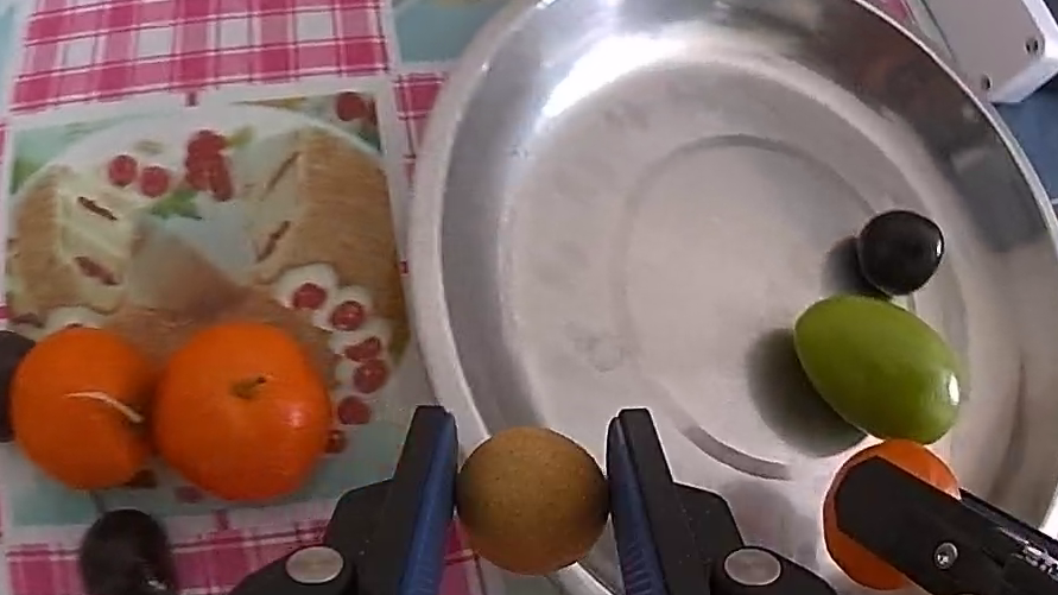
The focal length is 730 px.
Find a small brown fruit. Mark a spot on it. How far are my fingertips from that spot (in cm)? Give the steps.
Where the fingertips would meet: at (522, 425), depth ≈ 13.1 cm
Small brown fruit: at (533, 495), depth ≈ 10.8 cm
Ahead = object depth - fingertip depth = 10.8 - 13.1 = -2.3 cm
Right of the fingertips ≈ 0.2 cm
Down from the fingertips ≈ 0.6 cm
Total distance = √(ahead² + right² + down²) = √((-2.3)² + 0.2² + 0.6²) = 2.4 cm
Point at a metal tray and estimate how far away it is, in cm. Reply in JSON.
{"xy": [652, 163], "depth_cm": 22.1}
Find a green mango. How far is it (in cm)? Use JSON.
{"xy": [876, 361], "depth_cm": 17.9}
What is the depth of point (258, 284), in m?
0.179
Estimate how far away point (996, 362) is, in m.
0.218
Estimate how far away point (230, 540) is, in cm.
15.2
